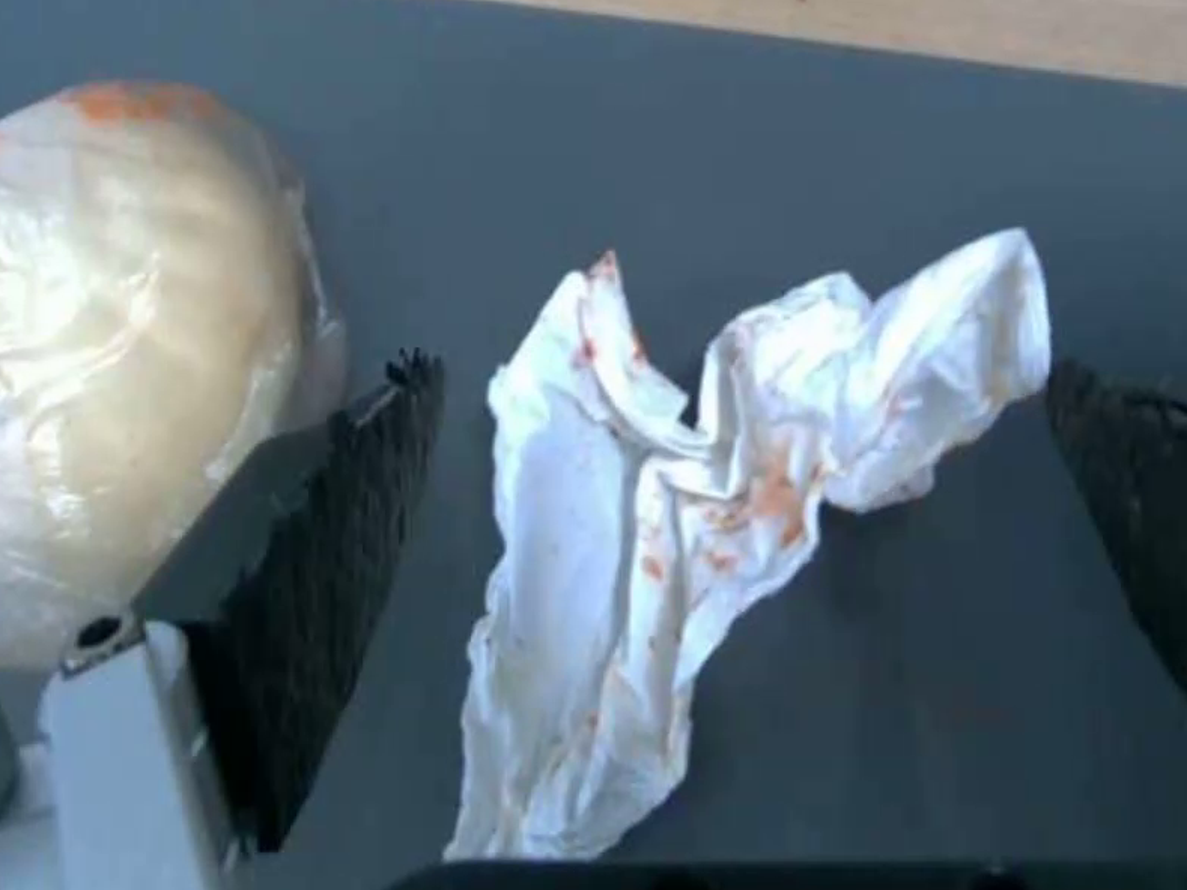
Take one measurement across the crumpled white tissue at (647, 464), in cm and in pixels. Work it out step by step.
True size: about 6.4 cm
Endpoints: (518, 347), (782, 587)
Apparent size = sqrt((782 - 518)^2 + (587 - 347)^2) = 357 px
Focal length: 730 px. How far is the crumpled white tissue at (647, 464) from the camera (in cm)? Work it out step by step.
Depth = focal length * true size / apparent size = 730 * 6.4 / 357 = 13.1 cm
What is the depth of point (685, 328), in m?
0.183
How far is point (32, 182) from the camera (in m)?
0.124
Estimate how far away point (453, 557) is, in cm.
16.0
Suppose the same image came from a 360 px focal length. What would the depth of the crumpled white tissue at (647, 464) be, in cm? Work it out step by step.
Depth = focal length * true size / apparent size = 360 * 6.4 / 357 = 6.5 cm
